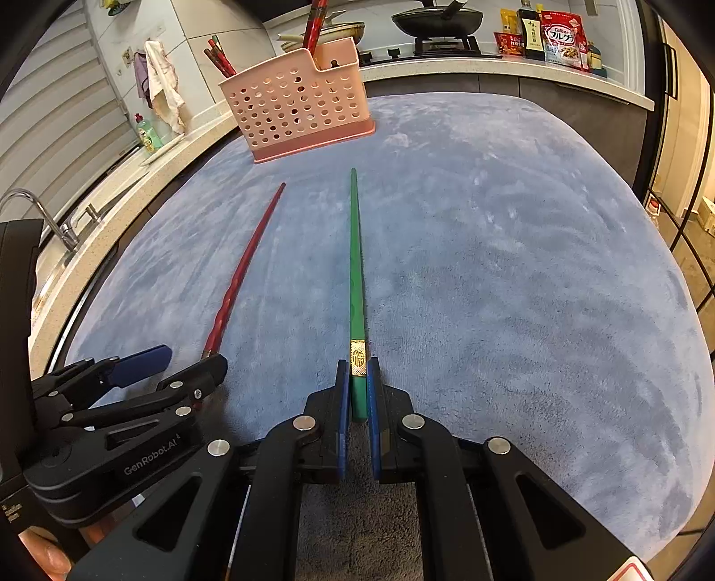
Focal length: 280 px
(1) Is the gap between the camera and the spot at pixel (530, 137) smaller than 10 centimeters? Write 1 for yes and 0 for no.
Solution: 0
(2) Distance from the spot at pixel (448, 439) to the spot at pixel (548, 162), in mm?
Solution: 283 millimeters
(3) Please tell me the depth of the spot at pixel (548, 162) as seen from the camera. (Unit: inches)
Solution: 8.2 inches
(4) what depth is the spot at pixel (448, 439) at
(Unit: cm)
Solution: 6.6 centimeters
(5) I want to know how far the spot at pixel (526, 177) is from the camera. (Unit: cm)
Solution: 19.8 centimeters
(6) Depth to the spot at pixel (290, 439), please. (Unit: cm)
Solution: 6.7 centimeters
